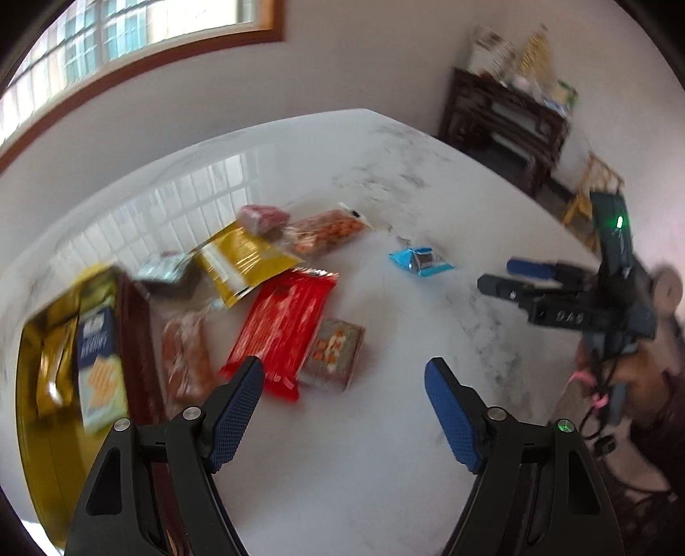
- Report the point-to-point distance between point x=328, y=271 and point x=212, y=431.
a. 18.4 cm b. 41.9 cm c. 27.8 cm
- a
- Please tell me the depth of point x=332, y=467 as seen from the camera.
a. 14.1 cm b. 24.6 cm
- a
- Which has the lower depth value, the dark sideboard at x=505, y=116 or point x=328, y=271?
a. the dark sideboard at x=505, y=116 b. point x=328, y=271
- b
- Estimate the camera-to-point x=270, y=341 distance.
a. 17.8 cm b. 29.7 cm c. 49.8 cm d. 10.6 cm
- a
